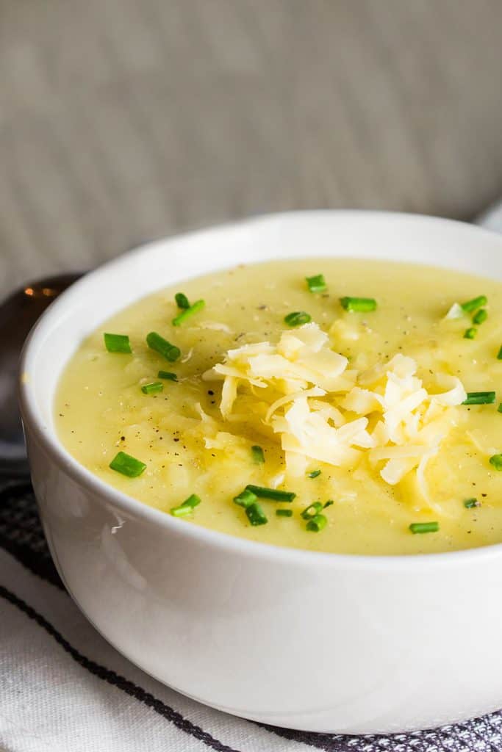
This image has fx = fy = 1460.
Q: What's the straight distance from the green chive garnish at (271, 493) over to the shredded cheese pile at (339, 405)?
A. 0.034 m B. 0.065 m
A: A
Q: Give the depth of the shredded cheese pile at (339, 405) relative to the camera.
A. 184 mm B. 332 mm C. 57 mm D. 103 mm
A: B
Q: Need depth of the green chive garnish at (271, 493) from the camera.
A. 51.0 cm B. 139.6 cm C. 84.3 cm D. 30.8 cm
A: D
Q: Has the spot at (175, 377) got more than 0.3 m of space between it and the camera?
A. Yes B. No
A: A
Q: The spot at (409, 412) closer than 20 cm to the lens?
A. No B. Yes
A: A
